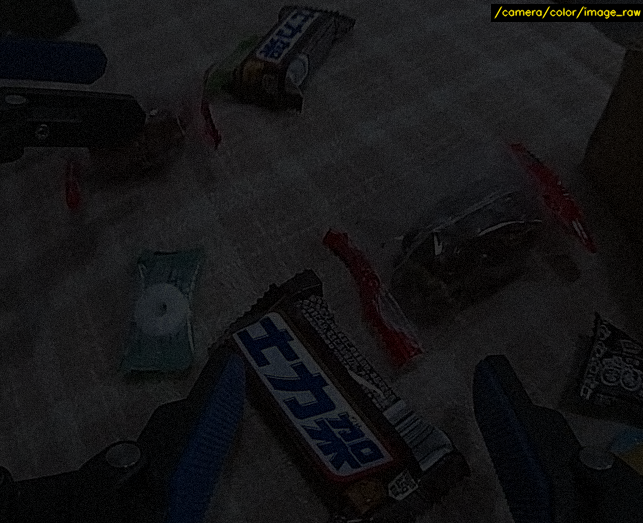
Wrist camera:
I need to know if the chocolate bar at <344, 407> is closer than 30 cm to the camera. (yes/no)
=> yes
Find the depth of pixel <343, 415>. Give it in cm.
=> 12.3
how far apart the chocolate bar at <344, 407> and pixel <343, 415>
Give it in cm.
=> 0.2
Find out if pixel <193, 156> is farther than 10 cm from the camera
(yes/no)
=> yes
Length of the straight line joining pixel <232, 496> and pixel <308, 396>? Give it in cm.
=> 4.0
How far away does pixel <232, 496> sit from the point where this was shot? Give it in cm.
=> 12.8
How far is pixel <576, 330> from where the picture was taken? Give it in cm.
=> 14.6
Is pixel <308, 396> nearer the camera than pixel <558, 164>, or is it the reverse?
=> pixel <308, 396>
